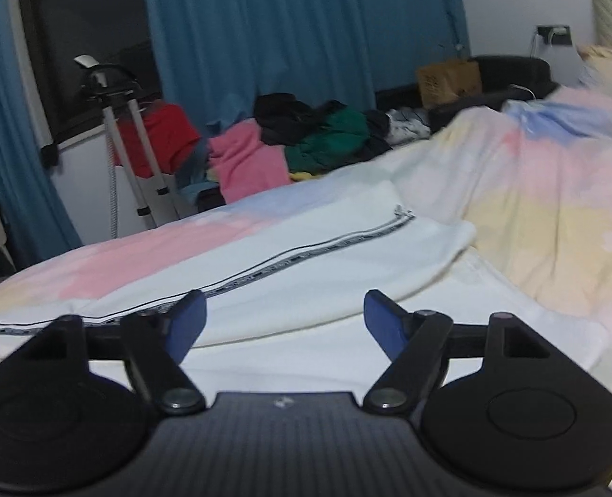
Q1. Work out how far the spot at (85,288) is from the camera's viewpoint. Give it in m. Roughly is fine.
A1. 0.51 m

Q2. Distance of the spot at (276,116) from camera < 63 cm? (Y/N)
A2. N

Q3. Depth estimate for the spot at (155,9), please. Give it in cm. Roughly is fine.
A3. 126 cm

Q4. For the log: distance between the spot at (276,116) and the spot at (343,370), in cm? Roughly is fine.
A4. 135 cm

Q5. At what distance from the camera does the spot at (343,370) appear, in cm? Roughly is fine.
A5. 31 cm

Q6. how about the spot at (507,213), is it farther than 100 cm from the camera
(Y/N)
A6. N

